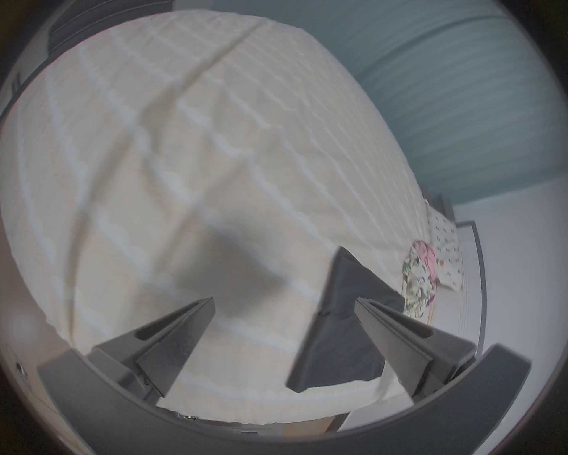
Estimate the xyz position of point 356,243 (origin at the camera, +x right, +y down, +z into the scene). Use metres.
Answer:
(0.145, 0.031, 0.282)

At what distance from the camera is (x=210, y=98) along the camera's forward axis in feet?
0.528

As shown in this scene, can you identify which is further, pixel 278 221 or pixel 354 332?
pixel 354 332

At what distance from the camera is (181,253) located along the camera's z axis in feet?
0.418

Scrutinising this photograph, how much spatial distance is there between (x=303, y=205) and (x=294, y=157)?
78 millimetres

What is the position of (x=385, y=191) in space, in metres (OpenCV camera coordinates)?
(0.337, -0.118, 0.438)

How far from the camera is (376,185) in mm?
397

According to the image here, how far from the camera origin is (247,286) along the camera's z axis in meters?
0.159

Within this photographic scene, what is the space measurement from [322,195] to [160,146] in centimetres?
23.4

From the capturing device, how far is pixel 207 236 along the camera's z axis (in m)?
0.144

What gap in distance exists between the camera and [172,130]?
13.2 centimetres

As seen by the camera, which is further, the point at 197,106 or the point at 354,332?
the point at 354,332

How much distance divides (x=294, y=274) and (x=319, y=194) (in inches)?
5.24

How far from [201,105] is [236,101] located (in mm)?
57

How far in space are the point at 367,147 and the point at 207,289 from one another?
554mm

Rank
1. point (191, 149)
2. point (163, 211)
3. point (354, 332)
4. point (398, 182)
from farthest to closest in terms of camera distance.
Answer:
point (398, 182) → point (354, 332) → point (191, 149) → point (163, 211)

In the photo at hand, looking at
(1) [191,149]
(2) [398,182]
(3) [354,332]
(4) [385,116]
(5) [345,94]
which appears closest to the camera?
(1) [191,149]

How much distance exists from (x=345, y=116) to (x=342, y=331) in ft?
1.779

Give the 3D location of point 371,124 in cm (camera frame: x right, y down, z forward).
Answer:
(39.1, -45.3, 53.9)

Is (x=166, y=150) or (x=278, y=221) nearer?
(x=166, y=150)

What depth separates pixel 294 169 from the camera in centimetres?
22.3

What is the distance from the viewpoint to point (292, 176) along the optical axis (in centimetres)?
21.9

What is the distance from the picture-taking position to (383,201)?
1.341 ft
